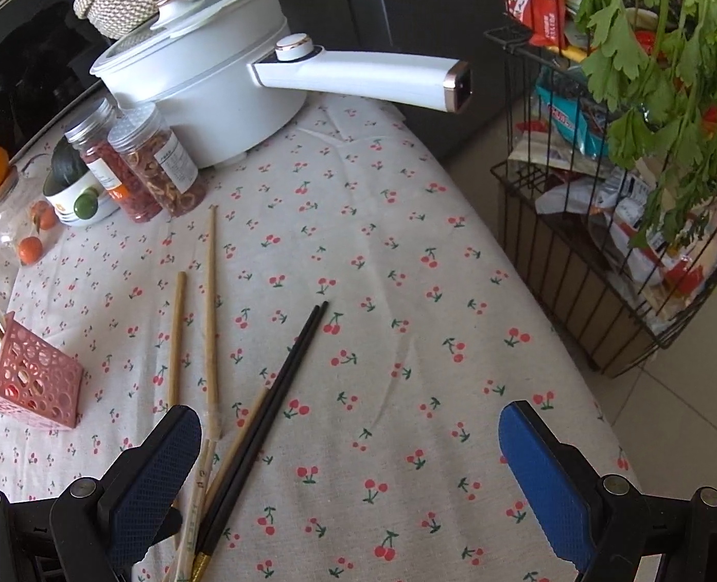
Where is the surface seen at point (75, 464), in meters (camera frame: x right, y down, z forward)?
(-0.251, 0.154, 0.244)

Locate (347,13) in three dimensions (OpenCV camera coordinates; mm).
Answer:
(-15, -431, 476)

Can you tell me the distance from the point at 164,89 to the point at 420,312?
319 millimetres

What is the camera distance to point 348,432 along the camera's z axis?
0.739ft

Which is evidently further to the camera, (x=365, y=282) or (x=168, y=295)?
(x=168, y=295)

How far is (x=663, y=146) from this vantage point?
5.64 inches

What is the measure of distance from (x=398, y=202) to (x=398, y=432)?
19.2cm

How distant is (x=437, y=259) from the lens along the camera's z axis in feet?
0.923

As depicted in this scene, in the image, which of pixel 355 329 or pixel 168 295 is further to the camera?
pixel 168 295

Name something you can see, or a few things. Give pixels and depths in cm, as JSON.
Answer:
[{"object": "white pot", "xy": [202, 83], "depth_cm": 30.9}, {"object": "long handle", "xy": [367, 77], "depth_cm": 27.1}, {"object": "black chopsticks", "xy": [268, 404], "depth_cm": 24.2}, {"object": "bowl", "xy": [79, 195], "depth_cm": 36.4}]

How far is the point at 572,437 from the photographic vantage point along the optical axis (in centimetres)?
18.7

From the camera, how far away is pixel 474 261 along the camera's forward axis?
271 millimetres

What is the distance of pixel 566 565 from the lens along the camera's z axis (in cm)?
14.3

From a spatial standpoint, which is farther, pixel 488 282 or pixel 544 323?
pixel 488 282

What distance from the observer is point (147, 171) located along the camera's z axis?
0.327 metres

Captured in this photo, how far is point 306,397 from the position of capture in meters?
0.245

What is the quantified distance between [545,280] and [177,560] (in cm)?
51.5

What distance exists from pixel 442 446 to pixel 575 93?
0.995 ft
